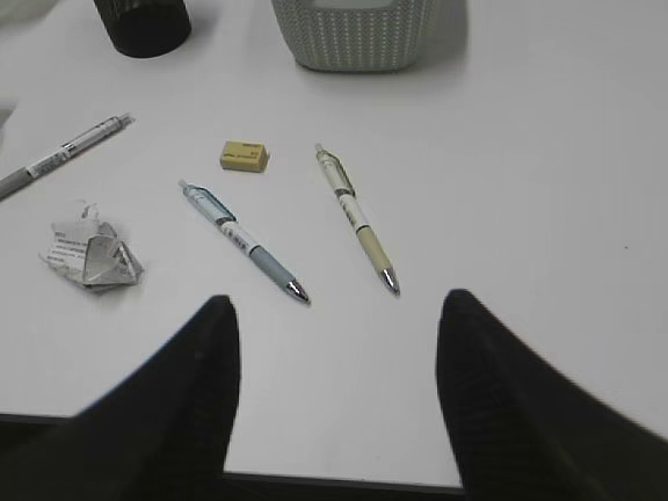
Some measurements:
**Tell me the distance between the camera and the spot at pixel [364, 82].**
498mm

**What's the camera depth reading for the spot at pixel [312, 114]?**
479mm

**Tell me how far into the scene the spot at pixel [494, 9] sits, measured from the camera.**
547mm

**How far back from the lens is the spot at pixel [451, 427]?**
113mm

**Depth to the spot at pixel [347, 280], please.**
384mm

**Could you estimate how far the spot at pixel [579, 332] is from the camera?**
353mm

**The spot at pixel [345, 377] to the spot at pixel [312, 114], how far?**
234mm

